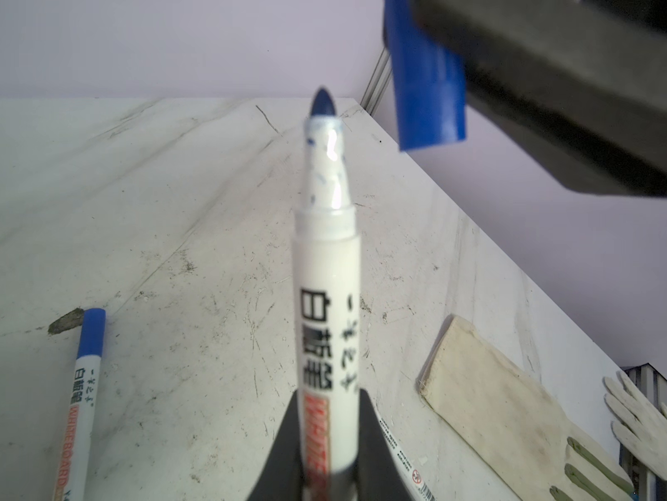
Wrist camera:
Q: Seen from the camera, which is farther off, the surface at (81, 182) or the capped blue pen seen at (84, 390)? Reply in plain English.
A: It's the surface at (81, 182).
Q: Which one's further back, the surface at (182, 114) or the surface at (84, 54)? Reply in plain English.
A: It would be the surface at (182, 114).
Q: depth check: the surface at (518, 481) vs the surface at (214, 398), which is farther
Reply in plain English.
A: My answer is the surface at (518, 481).
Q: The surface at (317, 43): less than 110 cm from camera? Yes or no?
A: yes
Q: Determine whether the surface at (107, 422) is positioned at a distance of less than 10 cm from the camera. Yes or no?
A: no
